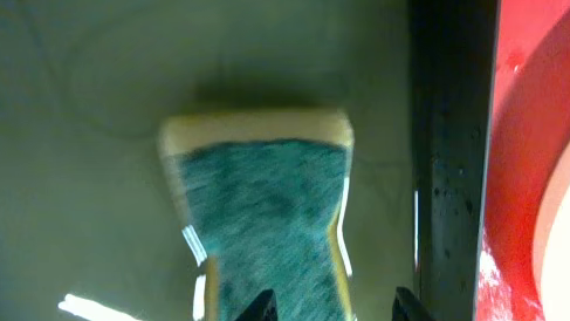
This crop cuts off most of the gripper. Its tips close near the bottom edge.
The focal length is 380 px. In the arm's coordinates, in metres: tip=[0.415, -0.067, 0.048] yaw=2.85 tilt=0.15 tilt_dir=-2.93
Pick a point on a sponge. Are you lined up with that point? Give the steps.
Sponge: at (258, 163)
Spot straight below the gripper: (324, 247)
Error right in the picture ≈ -0.019 m
Error up in the picture ≈ 0.029 m
Picture right, in the arm's axes = (cos(yaw), sin(yaw)) = (cos(2.85), sin(2.85)) = (-0.958, 0.287)
Picture up, in the arm's axes = (-sin(yaw), cos(yaw)) = (-0.287, -0.958)
Move = error right × picture right + error up × picture up = -0.019 × (-0.958, 0.287) + 0.029 × (-0.287, -0.958) = (0.010, -0.033) m
Target = tip + move = (0.415, -0.067) + (0.010, -0.033) = (0.425, -0.100) m
Distance to move = √(0.010² + (-0.033)²) = 0.034 m
Lined up (within 0.02 m)? 0.034 ≥ 0.02, so no
